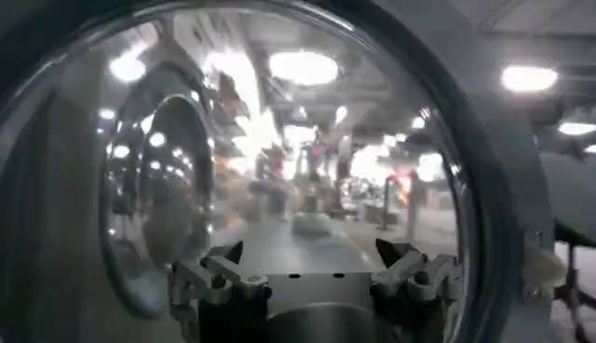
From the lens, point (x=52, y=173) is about 39.1 centimeters away.
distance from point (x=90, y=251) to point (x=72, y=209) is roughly 7.0 centimeters
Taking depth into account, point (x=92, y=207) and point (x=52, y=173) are 8.1 centimeters apart.
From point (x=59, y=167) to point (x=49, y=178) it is 2.0 centimeters.
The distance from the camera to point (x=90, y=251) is 44.5 centimeters.
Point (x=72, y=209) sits 41.8 centimeters from the camera.
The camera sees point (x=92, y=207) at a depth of 45.5 centimeters.
